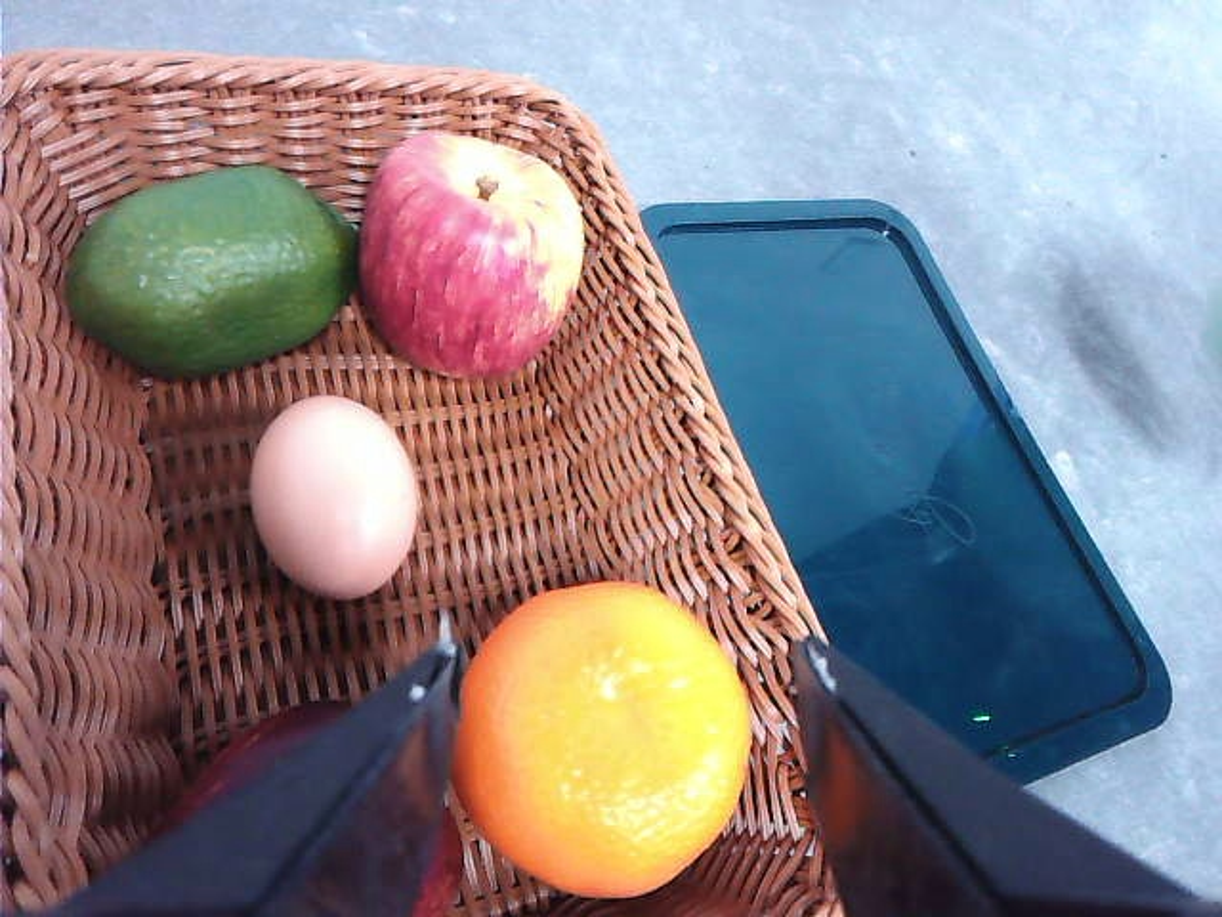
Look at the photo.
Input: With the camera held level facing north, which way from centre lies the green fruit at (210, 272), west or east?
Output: West
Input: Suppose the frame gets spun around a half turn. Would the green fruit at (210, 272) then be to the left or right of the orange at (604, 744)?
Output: Right
